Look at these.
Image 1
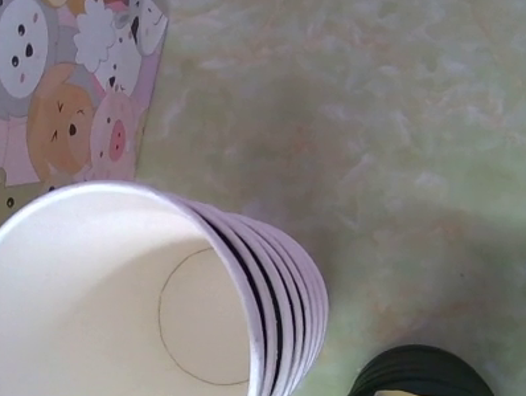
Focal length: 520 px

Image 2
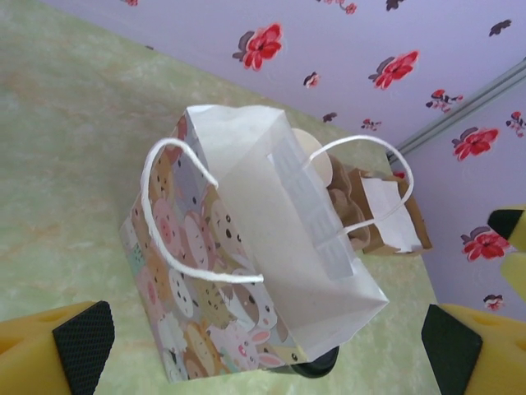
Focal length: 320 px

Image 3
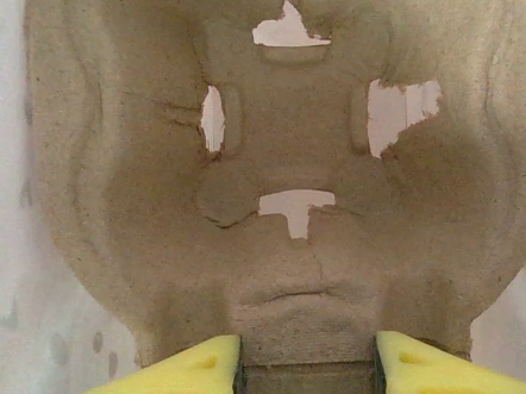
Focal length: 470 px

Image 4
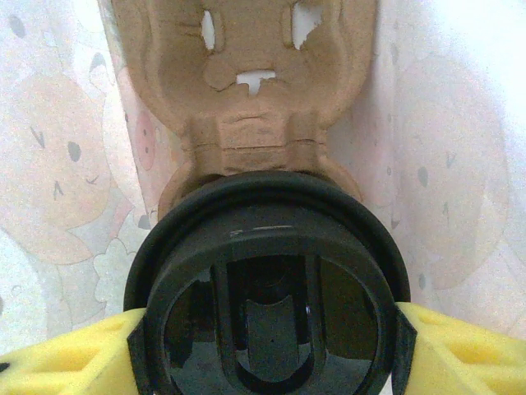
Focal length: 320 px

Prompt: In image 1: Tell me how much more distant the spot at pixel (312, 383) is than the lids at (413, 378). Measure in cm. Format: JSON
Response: {"result_cm": 10}

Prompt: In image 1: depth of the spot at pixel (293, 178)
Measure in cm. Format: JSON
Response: {"result_cm": 36}

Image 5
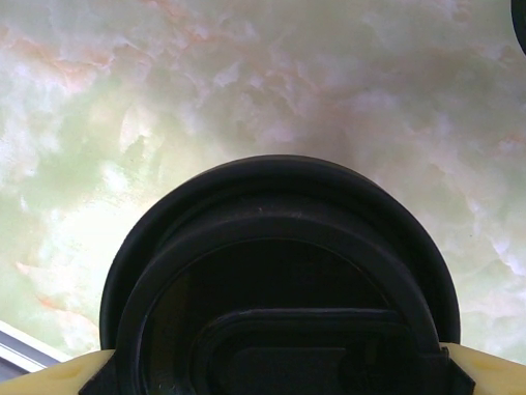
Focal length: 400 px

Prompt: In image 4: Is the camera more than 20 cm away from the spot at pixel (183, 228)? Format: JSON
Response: {"result": false}

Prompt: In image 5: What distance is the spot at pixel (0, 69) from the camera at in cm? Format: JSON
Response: {"result_cm": 21}

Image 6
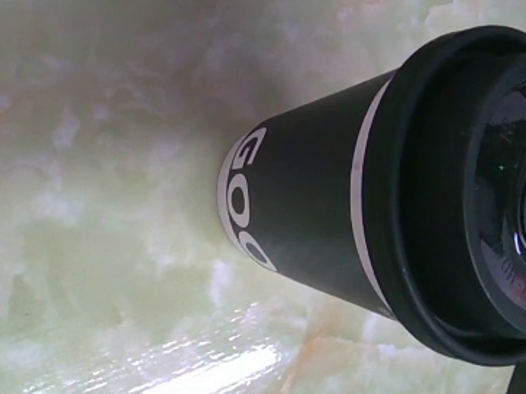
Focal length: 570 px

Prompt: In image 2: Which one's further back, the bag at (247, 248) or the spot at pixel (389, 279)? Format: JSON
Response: {"result": "spot at pixel (389, 279)"}

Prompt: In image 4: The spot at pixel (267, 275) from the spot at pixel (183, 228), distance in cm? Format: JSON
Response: {"result_cm": 3}

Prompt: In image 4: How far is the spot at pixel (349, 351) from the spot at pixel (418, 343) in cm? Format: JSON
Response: {"result_cm": 2}

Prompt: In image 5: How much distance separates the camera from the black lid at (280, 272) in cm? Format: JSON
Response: {"result_cm": 8}

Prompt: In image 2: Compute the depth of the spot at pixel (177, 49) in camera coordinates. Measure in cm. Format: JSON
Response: {"result_cm": 67}

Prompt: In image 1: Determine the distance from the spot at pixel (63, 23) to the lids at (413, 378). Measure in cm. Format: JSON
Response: {"result_cm": 27}

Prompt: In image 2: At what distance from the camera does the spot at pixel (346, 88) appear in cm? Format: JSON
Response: {"result_cm": 81}

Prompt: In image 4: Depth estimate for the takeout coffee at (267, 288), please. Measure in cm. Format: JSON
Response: {"result_cm": 8}

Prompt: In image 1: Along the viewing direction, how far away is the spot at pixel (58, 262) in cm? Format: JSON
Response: {"result_cm": 16}

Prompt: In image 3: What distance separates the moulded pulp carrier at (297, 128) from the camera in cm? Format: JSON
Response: {"result_cm": 12}

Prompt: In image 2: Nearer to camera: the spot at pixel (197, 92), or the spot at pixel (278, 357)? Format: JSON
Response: {"result": "spot at pixel (278, 357)"}

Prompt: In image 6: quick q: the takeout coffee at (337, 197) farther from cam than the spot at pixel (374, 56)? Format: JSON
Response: {"result": false}

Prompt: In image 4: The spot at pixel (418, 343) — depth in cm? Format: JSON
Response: {"result_cm": 7}

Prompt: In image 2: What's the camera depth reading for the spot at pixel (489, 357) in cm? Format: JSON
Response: {"result_cm": 7}

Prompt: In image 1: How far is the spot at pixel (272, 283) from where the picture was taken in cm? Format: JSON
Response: {"result_cm": 16}

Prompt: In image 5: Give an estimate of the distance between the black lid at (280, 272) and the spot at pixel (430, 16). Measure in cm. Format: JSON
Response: {"result_cm": 16}

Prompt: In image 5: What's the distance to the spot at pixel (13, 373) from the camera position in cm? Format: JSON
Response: {"result_cm": 24}

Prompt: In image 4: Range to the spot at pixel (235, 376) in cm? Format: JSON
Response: {"result_cm": 8}

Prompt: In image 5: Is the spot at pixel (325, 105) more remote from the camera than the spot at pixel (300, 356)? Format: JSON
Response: {"result": true}

